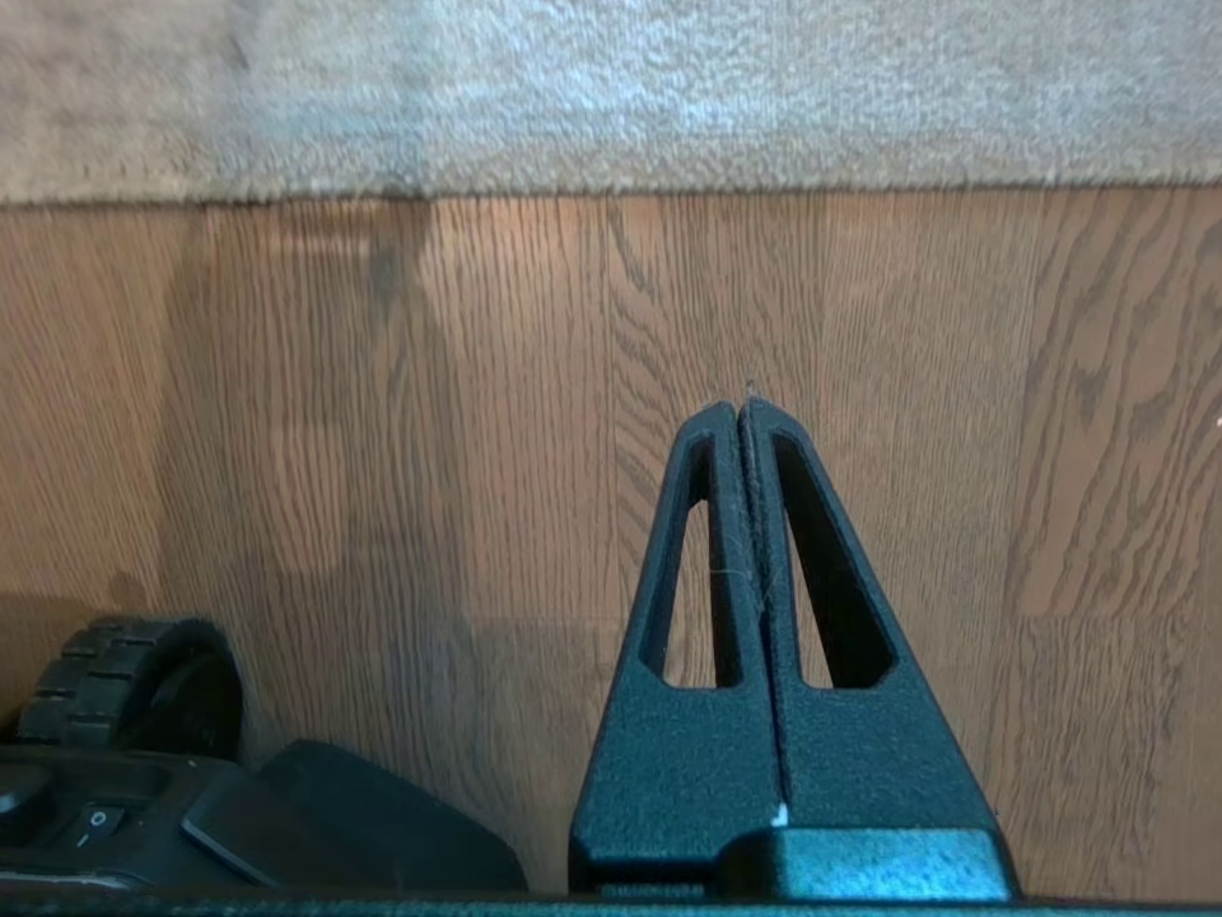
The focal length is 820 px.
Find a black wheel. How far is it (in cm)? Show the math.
Position in the image: (140, 683)
Edges: (41, 676), (240, 690)
Apparent span = √((240 - 41)² + (690 - 676)²) = 199 px
Physical span ≈ 11.4 cm
Distance = focal length × physical span / apparent span = 820 × 11.4 / 199 = 47.0 cm
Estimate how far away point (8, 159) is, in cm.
46.7
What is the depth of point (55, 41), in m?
0.45
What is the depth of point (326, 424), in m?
0.52
